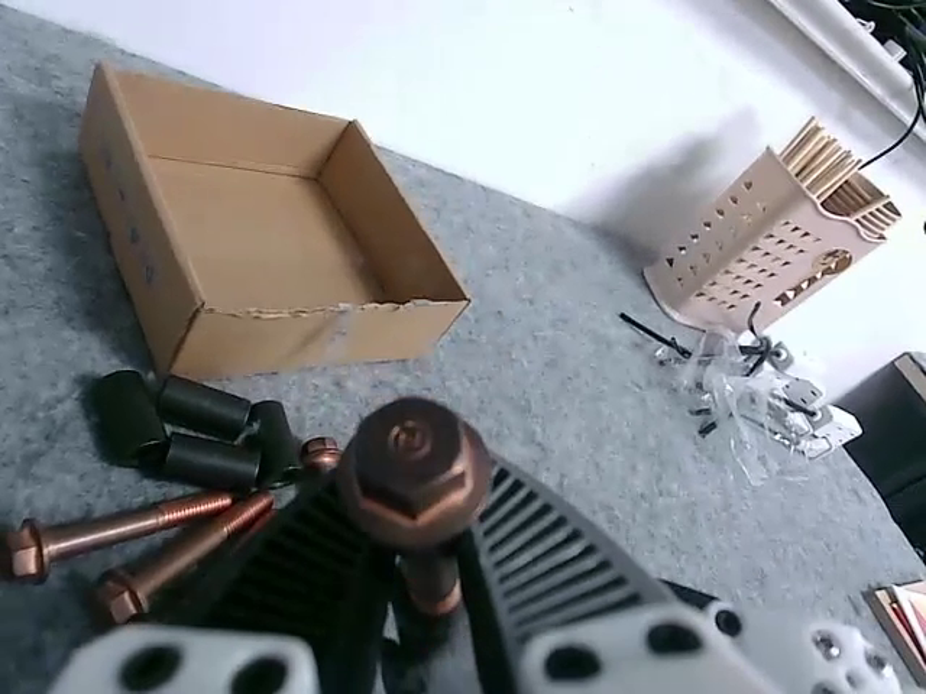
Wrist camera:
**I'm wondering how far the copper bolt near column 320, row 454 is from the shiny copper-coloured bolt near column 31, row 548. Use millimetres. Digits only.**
108

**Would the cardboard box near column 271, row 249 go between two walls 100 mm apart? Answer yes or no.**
no

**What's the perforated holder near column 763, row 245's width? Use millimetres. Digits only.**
153

